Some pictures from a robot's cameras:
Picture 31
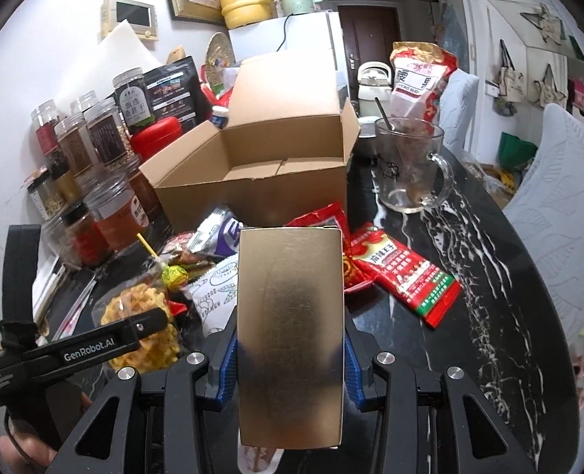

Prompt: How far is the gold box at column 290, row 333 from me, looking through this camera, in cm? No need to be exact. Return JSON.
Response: {"result_cm": 9}

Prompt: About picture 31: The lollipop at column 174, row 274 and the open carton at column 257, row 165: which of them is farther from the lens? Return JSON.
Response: {"result": "open carton"}

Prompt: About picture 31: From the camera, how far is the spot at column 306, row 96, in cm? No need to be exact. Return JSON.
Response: {"result_cm": 41}

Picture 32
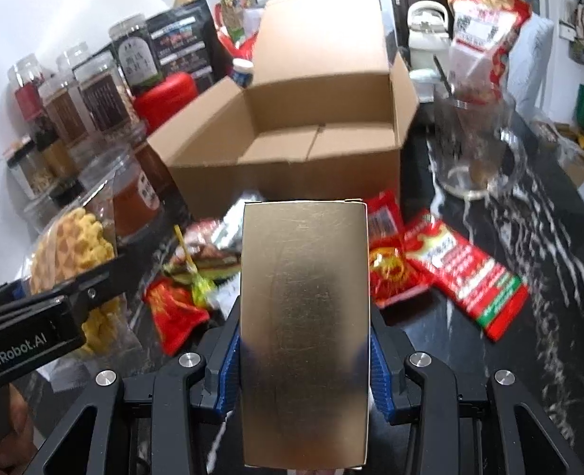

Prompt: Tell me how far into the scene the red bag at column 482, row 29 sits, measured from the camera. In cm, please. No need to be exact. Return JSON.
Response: {"result_cm": 26}

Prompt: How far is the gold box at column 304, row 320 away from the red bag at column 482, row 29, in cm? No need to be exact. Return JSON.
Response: {"result_cm": 44}

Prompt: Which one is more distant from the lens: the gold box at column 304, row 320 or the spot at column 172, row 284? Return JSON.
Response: {"result": "spot at column 172, row 284"}

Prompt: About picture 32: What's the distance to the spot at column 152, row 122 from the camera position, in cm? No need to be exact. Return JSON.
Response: {"result_cm": 36}

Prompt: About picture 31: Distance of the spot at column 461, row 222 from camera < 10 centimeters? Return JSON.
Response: {"result": false}

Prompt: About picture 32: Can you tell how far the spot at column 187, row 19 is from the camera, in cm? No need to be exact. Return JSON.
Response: {"result_cm": 38}

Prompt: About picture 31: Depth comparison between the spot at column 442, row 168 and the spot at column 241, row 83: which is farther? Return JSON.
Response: {"result": "spot at column 241, row 83"}

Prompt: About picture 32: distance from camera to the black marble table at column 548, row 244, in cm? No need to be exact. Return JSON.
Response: {"result_cm": 20}

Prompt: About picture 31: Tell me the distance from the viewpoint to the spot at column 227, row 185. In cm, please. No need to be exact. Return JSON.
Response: {"result_cm": 24}

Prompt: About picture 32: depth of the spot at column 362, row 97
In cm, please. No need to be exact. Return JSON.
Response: {"result_cm": 39}

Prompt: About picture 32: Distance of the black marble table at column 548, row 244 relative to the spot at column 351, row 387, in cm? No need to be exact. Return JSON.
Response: {"result_cm": 26}

